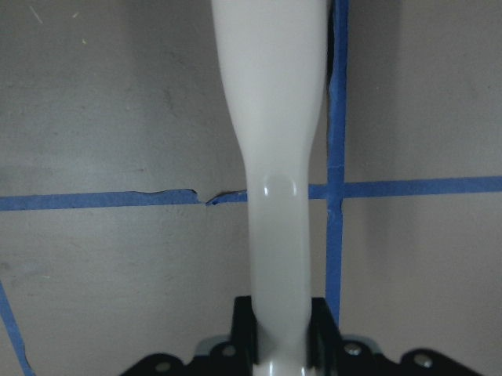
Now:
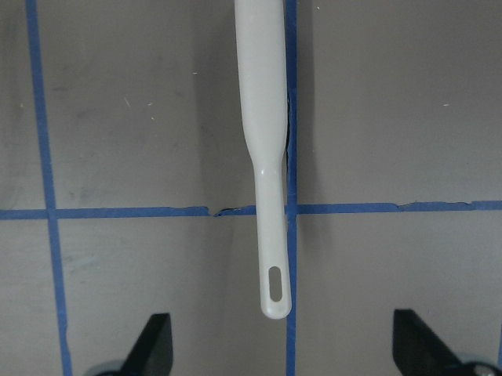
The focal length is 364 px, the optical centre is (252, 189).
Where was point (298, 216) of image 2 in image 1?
[346, 201]
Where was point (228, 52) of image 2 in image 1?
out of view
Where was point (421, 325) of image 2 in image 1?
on the gripper
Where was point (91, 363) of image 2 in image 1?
out of view
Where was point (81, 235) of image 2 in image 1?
[14, 234]
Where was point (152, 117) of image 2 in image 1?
[83, 40]
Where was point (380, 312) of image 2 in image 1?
[468, 336]
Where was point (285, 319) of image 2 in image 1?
hidden
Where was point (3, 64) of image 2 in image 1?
out of view
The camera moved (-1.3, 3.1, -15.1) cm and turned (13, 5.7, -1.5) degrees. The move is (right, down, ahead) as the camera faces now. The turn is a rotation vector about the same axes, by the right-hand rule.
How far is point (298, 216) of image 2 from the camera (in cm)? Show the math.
Same point in image 1: (346, 201)
Lens distortion: small
With the camera's turn undone = (346, 201) rotated by (-13, -5.7, 1.5) degrees = (309, 287)
Shift in y = 287 - 216 = 71 px
Pixels from centre = 287 - 189 = 98 px
Depth = (focal length * move down - pixels from centre * move ahead) / shift = (364 * 3.1 - 98 * (-15.1)) / 71 = (1128.4 - (-1479.8)) / 71 = 2608.2 / 71 = 36.7 cm
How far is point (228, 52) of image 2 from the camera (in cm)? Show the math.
Same point in image 1: out of view, so can't triangulate
Depth ~ 33.9 cm
